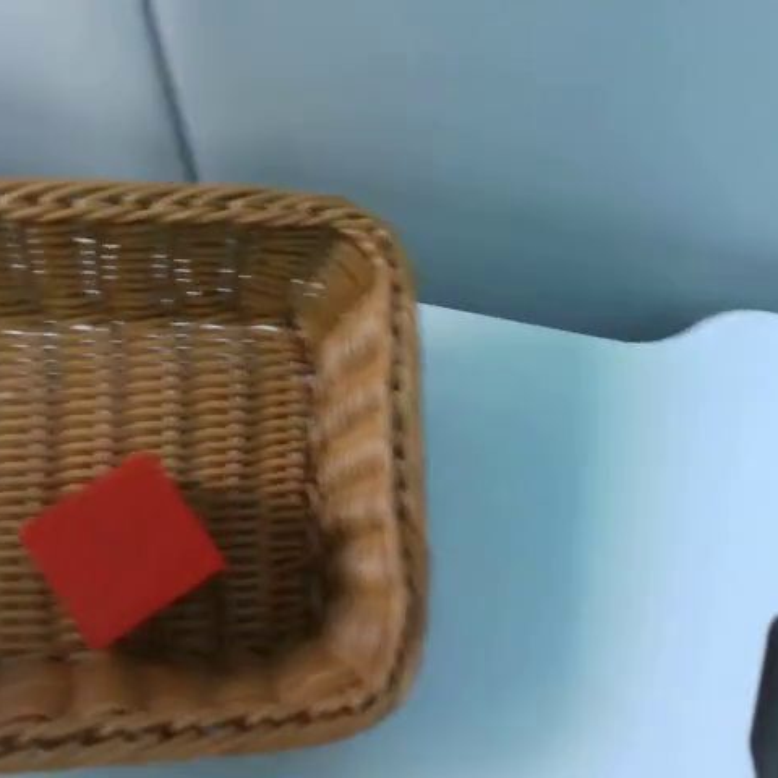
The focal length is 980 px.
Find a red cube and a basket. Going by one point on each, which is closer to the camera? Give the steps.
Red cube: pixel (122, 547), depth ≈ 33.0 cm
Basket: pixel (222, 331), depth ≈ 40.5 cm
Compare the depths: 33.0 < 40.5
Closer: red cube
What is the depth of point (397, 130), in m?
0.439
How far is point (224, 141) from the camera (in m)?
0.468
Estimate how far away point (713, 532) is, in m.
0.445
